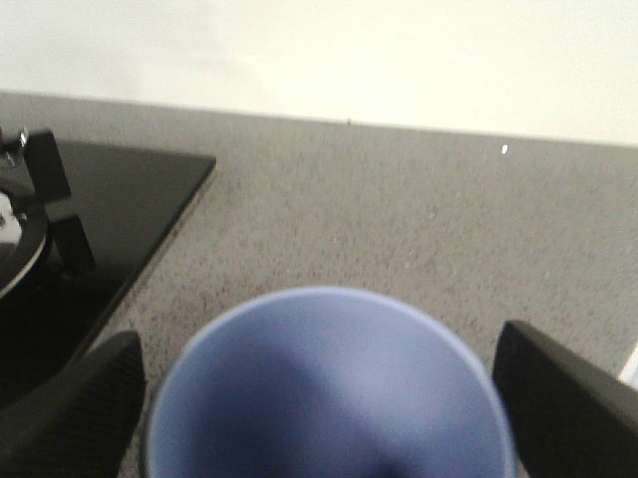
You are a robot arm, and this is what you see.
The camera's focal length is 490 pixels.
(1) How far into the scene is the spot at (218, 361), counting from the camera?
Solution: approx. 5.4 in
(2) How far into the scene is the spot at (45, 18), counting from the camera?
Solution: approx. 18.4 in
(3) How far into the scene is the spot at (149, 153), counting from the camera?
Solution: approx. 16.3 in
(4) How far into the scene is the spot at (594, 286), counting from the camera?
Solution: approx. 12.2 in
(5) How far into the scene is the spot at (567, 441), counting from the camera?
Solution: approx. 3.6 in
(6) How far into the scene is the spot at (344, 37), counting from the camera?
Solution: approx. 17.5 in
